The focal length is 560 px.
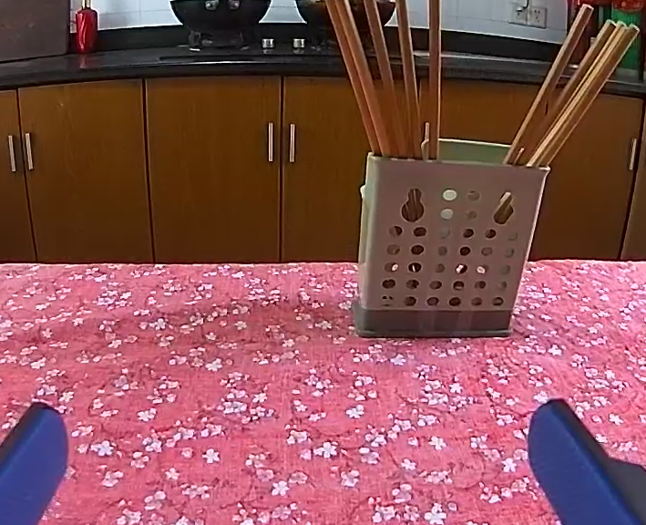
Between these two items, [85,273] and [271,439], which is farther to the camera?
[85,273]

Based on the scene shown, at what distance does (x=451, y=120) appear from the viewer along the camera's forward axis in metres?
1.57

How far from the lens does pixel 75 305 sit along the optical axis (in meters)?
0.45

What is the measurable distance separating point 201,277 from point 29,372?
0.20 m

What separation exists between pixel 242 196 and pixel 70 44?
961 mm

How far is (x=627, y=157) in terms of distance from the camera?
1666mm

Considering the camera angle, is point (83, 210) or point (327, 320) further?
point (83, 210)

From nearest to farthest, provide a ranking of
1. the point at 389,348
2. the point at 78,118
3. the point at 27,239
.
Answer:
the point at 389,348 → the point at 78,118 → the point at 27,239

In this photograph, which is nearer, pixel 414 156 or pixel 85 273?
pixel 414 156

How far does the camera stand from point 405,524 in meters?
0.26

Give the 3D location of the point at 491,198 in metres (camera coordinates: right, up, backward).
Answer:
(0.123, 0.046, -0.393)

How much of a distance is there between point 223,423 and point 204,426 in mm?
12

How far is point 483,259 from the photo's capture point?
1.370 feet

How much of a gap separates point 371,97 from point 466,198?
10.6cm

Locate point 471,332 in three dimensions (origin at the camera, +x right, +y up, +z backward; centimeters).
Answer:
(12.1, -5.7, -44.3)

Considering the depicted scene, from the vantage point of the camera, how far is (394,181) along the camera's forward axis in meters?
0.39

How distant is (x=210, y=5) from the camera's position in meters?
1.50

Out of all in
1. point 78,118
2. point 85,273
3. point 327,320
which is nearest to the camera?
point 327,320

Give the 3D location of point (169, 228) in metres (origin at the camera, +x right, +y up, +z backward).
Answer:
(-0.453, 0.101, -1.608)

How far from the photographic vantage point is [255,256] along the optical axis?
1679 millimetres

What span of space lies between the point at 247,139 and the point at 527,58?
127.4cm

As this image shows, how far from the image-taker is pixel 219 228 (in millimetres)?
1626

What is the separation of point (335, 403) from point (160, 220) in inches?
53.06
